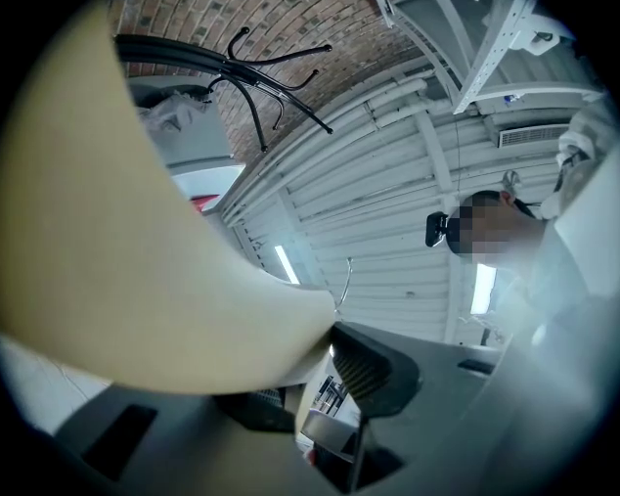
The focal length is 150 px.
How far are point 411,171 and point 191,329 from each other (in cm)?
176.2

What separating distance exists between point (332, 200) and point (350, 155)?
0.588 m

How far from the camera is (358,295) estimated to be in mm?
2315

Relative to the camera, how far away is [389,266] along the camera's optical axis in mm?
1786

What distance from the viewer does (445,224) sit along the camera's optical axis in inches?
12.26

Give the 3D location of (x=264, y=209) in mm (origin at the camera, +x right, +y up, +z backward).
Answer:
(-853, 718, -2677)

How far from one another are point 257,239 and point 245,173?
5.332 feet

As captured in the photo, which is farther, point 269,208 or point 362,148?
point 269,208

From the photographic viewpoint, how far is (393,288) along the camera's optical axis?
1.874 metres

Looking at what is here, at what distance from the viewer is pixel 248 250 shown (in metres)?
3.459

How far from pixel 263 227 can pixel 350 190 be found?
1936 mm

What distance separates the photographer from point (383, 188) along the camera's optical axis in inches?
56.93

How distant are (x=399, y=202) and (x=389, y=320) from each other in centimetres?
188.6

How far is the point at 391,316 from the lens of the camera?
208.8cm

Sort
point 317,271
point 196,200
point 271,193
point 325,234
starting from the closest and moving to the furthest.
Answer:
point 196,200, point 271,193, point 325,234, point 317,271

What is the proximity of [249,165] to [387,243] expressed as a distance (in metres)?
2.017

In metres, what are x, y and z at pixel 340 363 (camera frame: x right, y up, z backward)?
(0.021, -0.078, -0.084)

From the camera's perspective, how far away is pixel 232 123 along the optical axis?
34.15 inches

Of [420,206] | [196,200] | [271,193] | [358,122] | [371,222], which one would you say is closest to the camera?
[196,200]

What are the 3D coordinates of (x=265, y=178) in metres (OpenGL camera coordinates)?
(-0.586, 0.916, -1.811)

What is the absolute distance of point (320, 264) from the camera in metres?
2.486

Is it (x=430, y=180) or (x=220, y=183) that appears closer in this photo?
(x=220, y=183)
